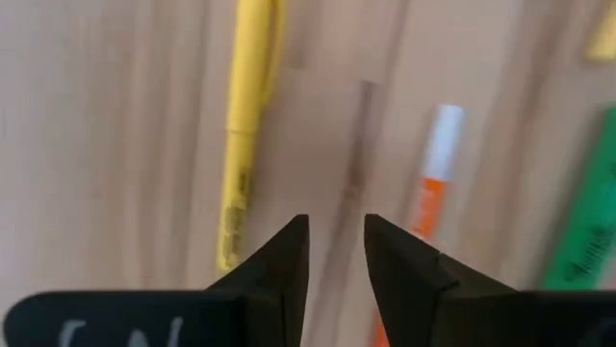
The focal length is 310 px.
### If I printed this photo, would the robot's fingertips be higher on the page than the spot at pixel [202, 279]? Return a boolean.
True

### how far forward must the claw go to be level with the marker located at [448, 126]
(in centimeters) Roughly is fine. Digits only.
3

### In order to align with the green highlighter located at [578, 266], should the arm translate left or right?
right

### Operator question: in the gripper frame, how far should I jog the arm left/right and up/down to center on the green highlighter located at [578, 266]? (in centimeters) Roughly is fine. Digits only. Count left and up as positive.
[-11, -3]

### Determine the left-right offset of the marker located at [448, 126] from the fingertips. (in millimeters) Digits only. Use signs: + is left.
-46

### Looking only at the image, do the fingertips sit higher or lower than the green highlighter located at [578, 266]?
Higher

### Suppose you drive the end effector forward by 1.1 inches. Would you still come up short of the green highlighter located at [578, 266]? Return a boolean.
False

